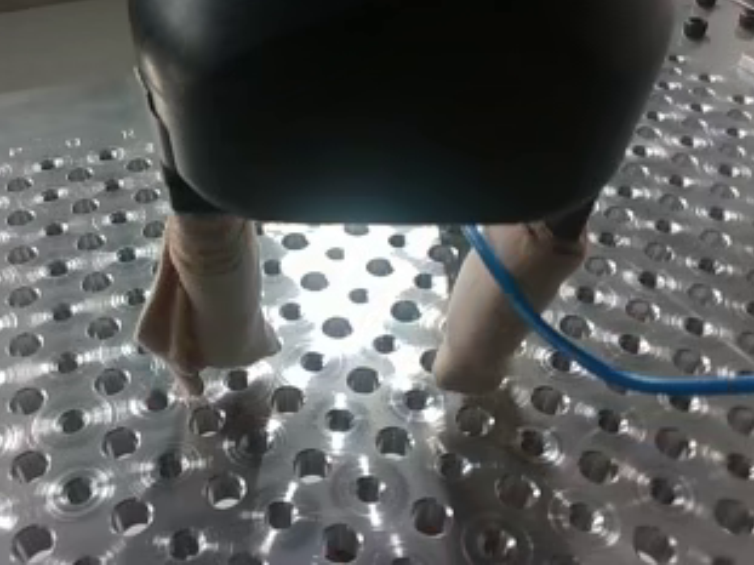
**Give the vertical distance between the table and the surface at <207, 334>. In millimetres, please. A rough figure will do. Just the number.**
35

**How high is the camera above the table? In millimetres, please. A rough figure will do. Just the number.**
138

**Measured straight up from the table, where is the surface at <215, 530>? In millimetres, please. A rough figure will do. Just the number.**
0

